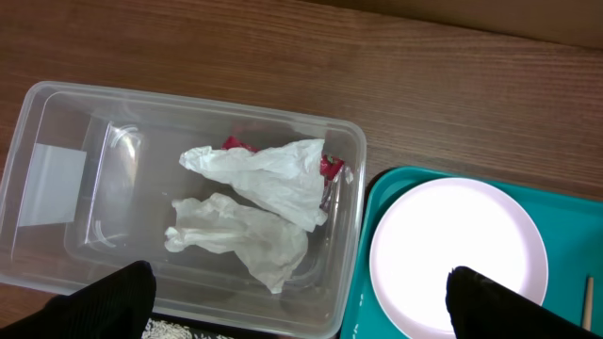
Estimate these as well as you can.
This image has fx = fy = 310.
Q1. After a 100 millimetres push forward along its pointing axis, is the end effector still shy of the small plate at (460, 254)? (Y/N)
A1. Y.

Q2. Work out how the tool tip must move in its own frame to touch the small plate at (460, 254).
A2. The gripper should go 7.0 inches right, 6.4 inches down and 7.7 inches forward.

